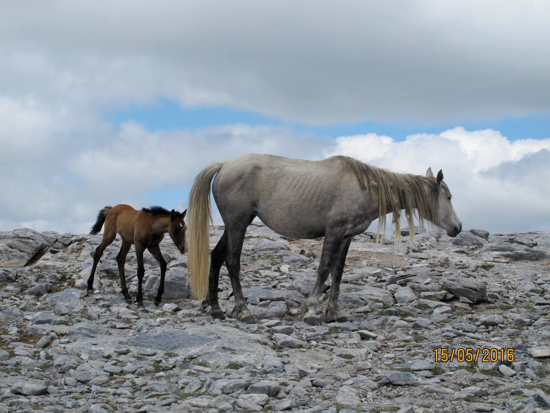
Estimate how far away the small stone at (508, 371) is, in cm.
677.0
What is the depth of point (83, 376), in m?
6.484
